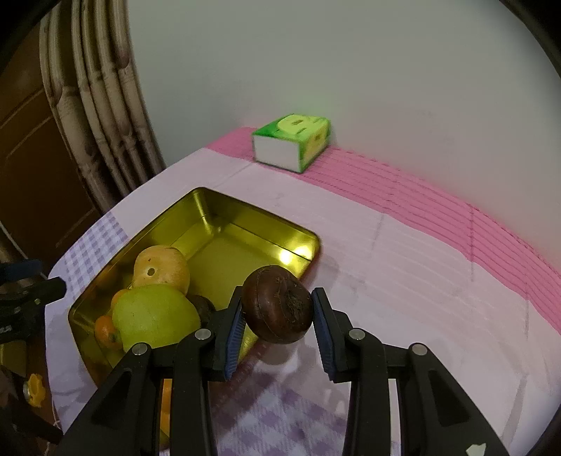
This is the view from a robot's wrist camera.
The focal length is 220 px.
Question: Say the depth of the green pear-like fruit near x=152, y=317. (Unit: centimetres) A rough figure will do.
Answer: 12

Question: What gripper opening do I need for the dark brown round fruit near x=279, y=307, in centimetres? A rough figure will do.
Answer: 4

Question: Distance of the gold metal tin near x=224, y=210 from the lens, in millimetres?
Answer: 258

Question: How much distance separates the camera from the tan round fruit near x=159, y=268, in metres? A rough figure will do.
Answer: 0.18

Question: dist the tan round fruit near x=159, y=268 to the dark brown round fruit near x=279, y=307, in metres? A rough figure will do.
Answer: 0.14

